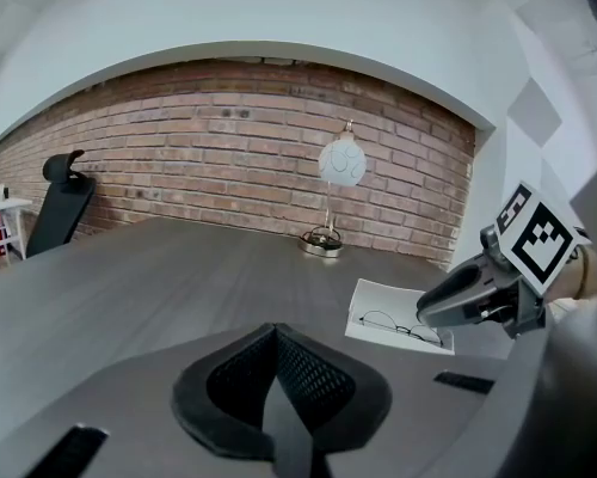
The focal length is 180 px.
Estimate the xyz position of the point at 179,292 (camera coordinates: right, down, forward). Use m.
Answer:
(-0.187, 0.086, 0.243)

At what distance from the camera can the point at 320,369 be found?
2.80 inches

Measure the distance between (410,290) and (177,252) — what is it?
47.9 centimetres

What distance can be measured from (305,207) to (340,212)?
14.1 centimetres

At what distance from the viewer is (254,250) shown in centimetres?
49.1

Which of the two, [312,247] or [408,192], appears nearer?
[312,247]

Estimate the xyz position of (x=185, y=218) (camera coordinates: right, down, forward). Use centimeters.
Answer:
(-46.7, -8.8, 66.0)

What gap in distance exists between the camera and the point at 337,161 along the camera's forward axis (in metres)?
0.44

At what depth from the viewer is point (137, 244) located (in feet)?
1.17

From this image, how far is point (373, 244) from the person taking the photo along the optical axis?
73.9 cm

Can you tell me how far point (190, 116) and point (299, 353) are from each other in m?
0.83

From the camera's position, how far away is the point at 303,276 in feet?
1.30

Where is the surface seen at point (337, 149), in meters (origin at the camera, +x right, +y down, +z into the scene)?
(0.103, -0.227, 0.436)

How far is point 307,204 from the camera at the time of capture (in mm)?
680

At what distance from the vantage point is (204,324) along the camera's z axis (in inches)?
7.83

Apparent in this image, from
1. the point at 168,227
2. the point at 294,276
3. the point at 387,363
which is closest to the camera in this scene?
the point at 387,363

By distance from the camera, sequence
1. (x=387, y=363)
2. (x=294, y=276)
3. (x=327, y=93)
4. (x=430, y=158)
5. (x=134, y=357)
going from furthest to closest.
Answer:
(x=430, y=158), (x=327, y=93), (x=294, y=276), (x=387, y=363), (x=134, y=357)

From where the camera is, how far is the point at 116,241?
0.33 m

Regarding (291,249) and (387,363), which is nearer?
(387,363)

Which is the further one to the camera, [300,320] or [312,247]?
[312,247]

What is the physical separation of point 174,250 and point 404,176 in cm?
83.7

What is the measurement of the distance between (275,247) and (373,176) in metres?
0.47

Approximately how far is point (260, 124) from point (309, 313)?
0.64m
